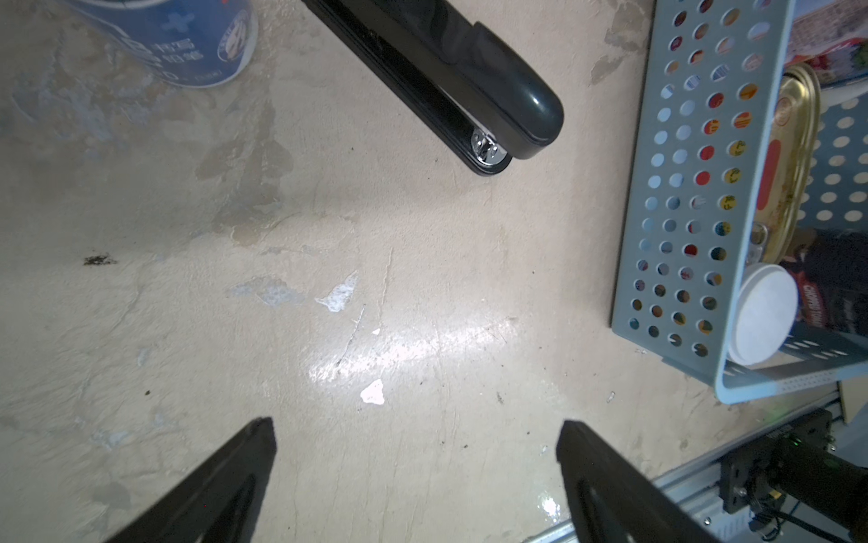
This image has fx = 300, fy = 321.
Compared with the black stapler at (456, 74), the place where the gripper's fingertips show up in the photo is lower.
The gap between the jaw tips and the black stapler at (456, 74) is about 14.4 cm.
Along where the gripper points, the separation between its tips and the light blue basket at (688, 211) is 13.5 cm.
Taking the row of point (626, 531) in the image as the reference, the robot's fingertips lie above it.
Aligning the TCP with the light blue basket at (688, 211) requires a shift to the right.
